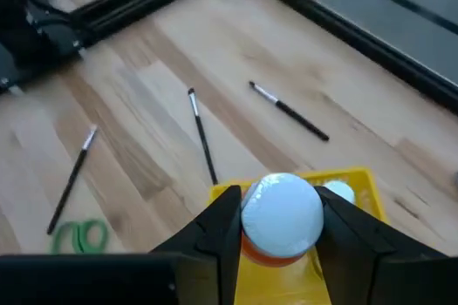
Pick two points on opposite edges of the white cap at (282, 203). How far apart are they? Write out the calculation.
Physical size ≈ 2.6 cm
Endpoints: (282, 173), (282, 257)
Apparent size = 257 − 173 = 84 px
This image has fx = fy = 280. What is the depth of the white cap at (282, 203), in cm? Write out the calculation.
Depth = focal length × physical size ÷ apparent size = 280 × 2.6 ÷ 84 = 8.7 cm
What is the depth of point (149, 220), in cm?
31.3
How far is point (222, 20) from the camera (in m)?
0.463
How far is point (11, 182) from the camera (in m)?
0.344
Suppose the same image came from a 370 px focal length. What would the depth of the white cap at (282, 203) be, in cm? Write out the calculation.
Depth = focal length × physical size ÷ apparent size = 370 × 2.6 ÷ 84 = 11.5 cm
